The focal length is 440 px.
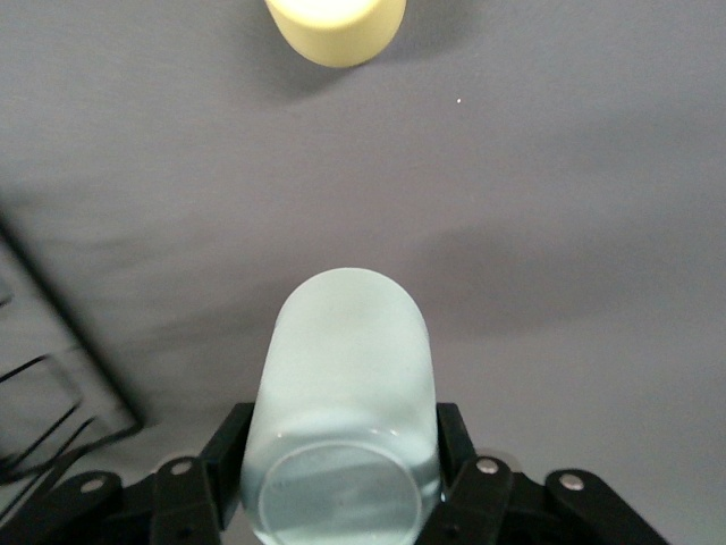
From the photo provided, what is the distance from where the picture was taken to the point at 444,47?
0.252 m

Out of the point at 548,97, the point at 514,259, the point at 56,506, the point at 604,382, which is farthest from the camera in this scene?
the point at 604,382

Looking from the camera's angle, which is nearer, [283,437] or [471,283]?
[283,437]

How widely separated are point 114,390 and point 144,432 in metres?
0.045

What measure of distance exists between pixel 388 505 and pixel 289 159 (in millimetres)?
211

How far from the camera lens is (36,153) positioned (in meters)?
0.266

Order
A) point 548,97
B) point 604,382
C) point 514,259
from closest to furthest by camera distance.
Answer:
point 548,97, point 514,259, point 604,382

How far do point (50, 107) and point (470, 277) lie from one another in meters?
0.282

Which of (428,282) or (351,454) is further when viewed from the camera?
(428,282)

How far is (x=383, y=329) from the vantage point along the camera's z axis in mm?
152

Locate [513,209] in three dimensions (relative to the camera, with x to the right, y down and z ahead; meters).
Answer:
(0.097, -0.043, 0.288)

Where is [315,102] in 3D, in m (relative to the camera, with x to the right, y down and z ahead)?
(-0.030, -0.102, 0.261)

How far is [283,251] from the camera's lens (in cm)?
29.4

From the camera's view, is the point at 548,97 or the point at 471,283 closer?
the point at 548,97

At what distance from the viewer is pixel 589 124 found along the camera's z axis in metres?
0.270

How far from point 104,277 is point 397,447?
0.866 ft

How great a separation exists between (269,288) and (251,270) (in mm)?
18

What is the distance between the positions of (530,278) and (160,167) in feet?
0.836

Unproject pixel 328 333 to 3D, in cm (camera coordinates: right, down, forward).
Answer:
(-1.3, 2.0, 14.9)

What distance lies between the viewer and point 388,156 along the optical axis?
0.896ft

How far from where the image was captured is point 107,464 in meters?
0.355

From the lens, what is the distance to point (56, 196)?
0.904 ft

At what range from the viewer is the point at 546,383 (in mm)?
340
